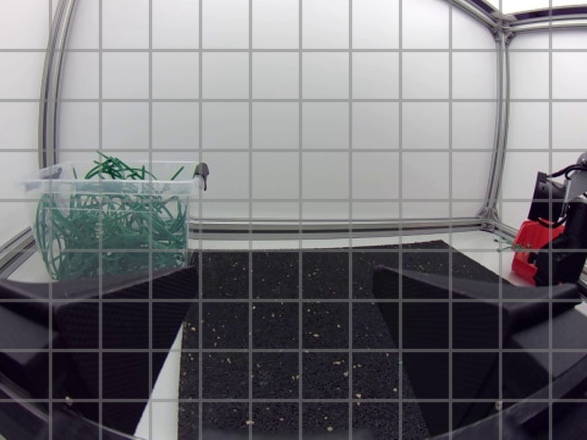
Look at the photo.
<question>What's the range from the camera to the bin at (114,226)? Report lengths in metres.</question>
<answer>0.291 meters, roughly.</answer>
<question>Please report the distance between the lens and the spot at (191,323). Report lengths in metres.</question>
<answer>Maybe 0.304 meters.</answer>
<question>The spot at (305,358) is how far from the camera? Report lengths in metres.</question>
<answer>0.275 meters or so.</answer>
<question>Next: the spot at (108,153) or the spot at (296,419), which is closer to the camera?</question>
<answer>The spot at (296,419) is closer.</answer>
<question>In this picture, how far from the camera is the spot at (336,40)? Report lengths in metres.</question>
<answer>Looks like 0.559 meters.</answer>
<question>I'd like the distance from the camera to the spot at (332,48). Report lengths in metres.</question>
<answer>It's about 0.563 meters away.</answer>
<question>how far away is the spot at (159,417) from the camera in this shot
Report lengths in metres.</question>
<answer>Depth: 0.178 meters.</answer>
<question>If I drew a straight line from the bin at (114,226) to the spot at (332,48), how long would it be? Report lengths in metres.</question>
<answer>Around 0.589 meters, point to point.</answer>
